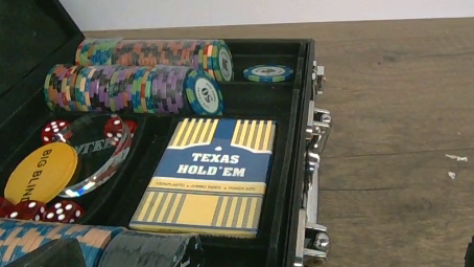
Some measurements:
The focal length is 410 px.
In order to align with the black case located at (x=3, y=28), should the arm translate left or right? left
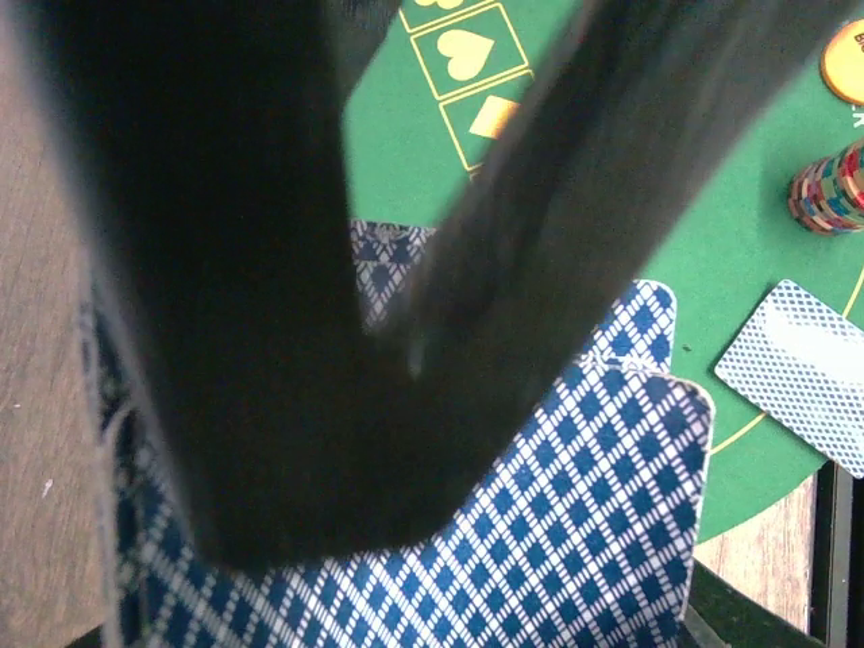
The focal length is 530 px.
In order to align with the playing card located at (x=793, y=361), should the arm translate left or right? right
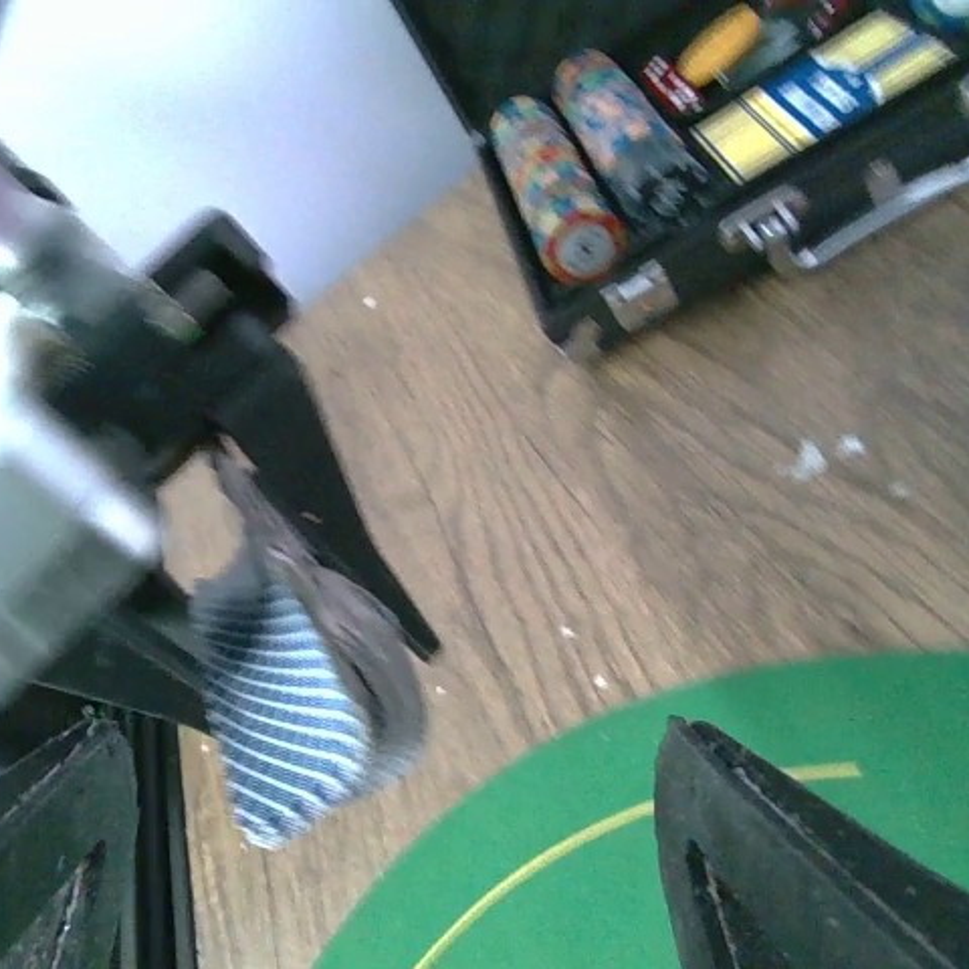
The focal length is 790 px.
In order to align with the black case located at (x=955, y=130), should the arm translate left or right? right
